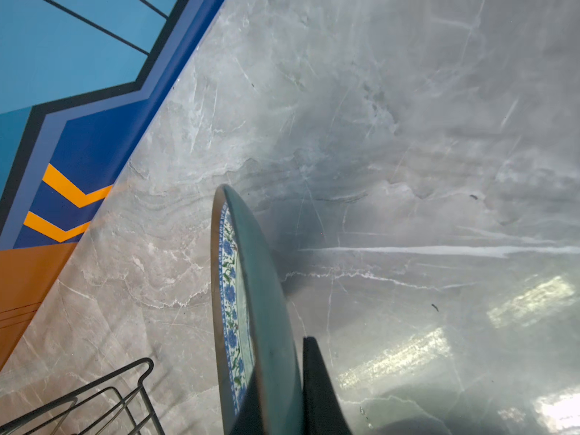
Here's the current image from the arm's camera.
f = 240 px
From where the picture was taken, the point at column 201, row 339 is about 24.4 cm away.
Looking at the point at column 460, row 346 and the point at column 130, row 60, the camera sits closer to the point at column 460, row 346.
In camera coordinates, the point at column 420, row 29 has a depth of 13.9 cm.
